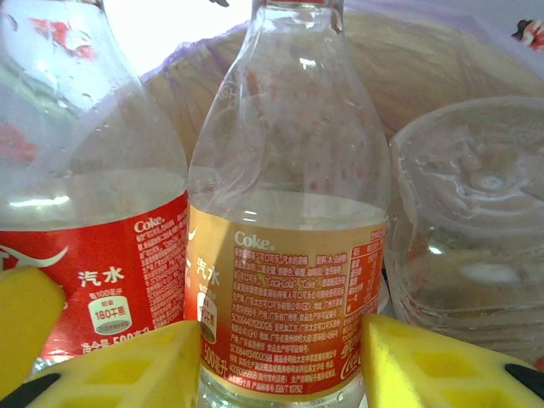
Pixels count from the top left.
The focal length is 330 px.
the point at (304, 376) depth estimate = 8.1 centimetres.
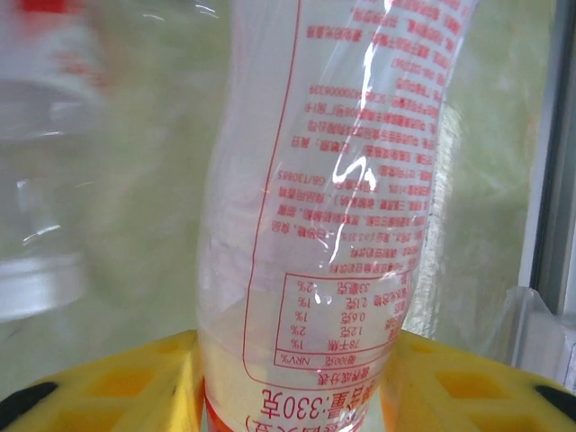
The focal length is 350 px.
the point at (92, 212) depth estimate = 16.1 centimetres.
